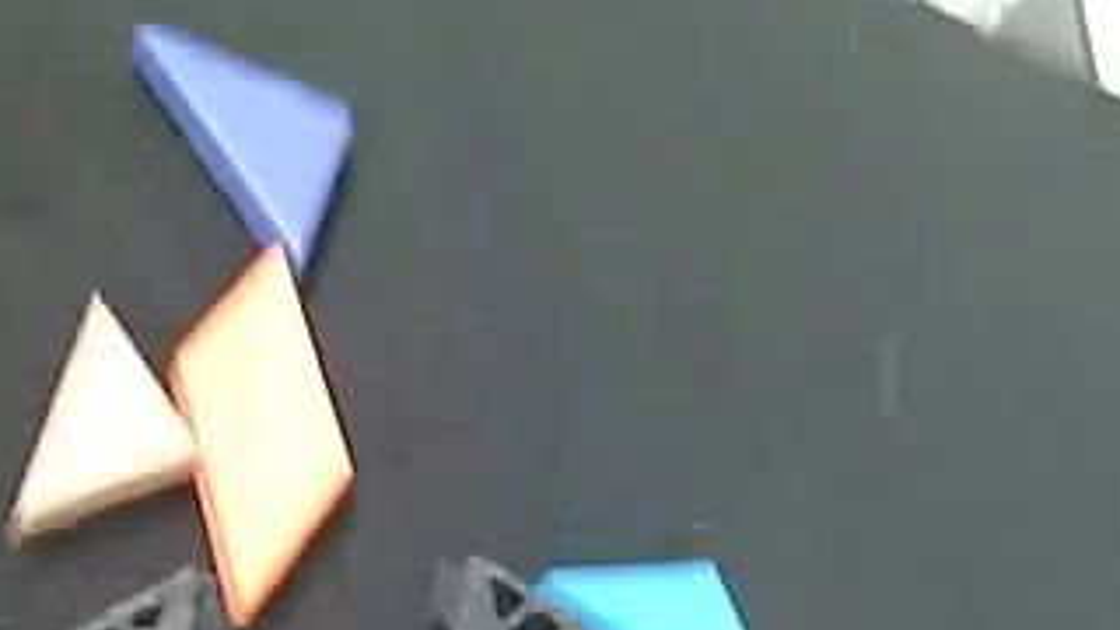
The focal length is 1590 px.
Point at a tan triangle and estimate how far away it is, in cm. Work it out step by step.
Pixel: (113, 439)
Endpoints: (45, 415), (186, 469)
Apparent size = √((186 - 45)² + (469 - 415)²) = 151 px
Physical size ≈ 2.5 cm
Depth = focal length · physical size / apparent size = 1590 · 2.5 / 151 = 26.3 cm
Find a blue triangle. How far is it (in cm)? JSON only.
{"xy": [267, 134], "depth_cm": 32.4}
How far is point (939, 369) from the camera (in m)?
0.362
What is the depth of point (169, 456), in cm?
26.6
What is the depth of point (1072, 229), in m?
0.415
